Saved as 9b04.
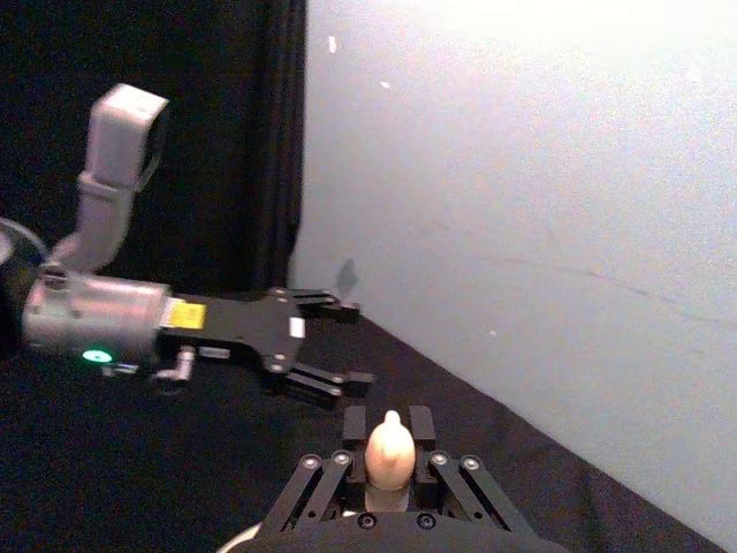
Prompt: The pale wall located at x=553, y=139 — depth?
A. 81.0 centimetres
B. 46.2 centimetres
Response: B.

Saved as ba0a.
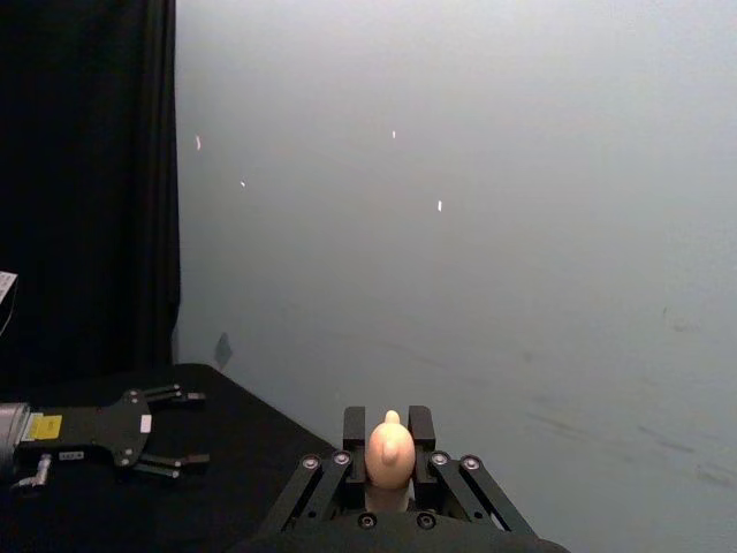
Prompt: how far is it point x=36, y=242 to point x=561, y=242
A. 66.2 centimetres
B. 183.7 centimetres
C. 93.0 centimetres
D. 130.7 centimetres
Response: C.

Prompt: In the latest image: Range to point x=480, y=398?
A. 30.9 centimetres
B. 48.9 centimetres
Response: B.

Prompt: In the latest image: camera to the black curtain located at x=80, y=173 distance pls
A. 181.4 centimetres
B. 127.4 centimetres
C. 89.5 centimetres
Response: C.

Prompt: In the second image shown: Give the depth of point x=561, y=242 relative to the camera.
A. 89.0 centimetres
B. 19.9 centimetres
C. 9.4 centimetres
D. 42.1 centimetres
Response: D.

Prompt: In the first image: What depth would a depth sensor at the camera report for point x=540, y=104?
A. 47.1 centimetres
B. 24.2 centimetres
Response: A.

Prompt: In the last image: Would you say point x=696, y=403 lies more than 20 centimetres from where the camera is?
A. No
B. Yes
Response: B.

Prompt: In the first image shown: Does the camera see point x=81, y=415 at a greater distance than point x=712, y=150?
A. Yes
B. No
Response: A.

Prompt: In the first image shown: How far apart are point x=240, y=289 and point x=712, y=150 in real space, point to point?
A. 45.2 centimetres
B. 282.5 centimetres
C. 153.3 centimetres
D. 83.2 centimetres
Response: D.

